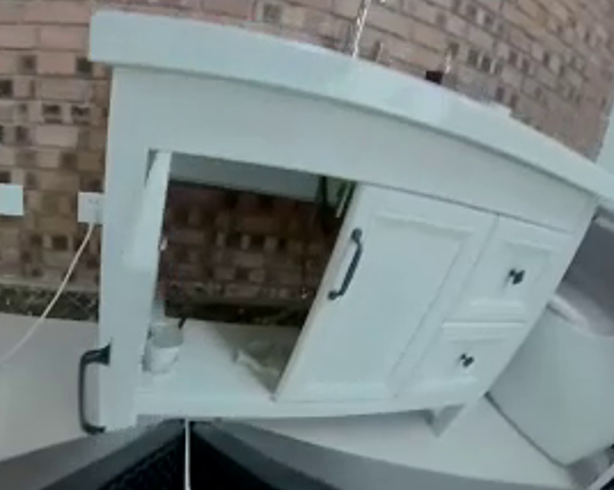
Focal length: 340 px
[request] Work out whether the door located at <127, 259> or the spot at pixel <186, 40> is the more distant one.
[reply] the door located at <127, 259>
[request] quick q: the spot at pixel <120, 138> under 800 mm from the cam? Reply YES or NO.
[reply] YES
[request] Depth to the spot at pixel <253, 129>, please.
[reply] 406 mm
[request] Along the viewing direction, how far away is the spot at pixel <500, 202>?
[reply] 621 mm
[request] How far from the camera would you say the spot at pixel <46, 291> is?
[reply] 813 mm
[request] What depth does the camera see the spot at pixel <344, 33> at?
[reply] 840 mm
